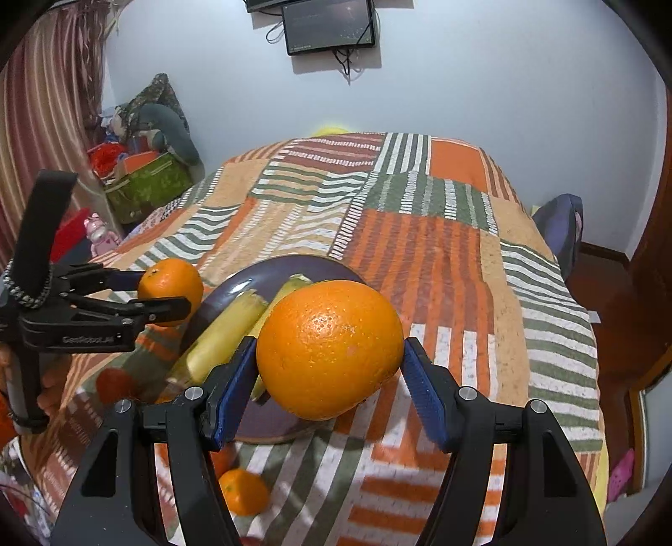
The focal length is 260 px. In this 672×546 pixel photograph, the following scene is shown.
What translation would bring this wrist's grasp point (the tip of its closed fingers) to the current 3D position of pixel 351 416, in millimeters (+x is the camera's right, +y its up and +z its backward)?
(15, -60, -34)

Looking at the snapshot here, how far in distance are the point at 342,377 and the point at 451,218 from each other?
304 millimetres

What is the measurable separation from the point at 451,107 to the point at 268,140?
938 mm

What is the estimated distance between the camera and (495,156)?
3.145 feet

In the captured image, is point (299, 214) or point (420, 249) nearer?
point (420, 249)

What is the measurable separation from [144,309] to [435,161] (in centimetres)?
50.0

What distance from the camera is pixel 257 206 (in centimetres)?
41.8

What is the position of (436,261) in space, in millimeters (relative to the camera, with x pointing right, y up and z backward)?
(121, 20, -274)

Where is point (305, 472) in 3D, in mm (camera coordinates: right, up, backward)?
(-15, -128, -136)

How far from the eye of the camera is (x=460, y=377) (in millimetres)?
168

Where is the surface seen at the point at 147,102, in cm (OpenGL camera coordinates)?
(-109.2, 106.6, -99.9)

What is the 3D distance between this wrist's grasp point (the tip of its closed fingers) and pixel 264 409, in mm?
92

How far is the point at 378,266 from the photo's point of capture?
28.7 cm

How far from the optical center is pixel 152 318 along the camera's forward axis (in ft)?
0.48

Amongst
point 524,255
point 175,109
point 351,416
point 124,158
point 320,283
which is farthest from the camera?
point 175,109

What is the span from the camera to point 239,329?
0.669 ft

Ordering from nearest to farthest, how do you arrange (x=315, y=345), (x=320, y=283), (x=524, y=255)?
(x=315, y=345) → (x=320, y=283) → (x=524, y=255)

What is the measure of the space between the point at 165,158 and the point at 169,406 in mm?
1657

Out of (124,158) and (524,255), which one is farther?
(124,158)

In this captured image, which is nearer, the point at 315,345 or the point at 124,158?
the point at 315,345

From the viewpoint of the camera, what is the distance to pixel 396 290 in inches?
9.51

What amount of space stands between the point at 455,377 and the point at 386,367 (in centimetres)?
10.9

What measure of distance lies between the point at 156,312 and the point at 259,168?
39.5cm

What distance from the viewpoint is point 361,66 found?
0.86 m

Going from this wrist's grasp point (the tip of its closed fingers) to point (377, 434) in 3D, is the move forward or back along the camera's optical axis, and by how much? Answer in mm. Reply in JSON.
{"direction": "forward", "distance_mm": 22}

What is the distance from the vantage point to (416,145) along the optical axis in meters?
0.48

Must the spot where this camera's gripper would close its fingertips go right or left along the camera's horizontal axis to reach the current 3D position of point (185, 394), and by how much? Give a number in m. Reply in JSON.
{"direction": "left", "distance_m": 0.049}
